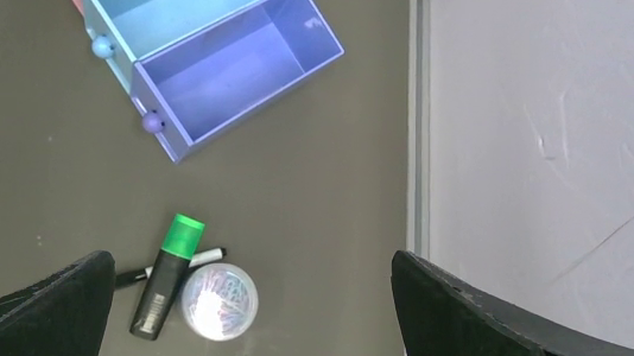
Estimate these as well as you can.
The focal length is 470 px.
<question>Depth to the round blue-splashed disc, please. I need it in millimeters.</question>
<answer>358</answer>
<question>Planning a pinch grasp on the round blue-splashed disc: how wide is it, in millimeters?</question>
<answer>59</answer>
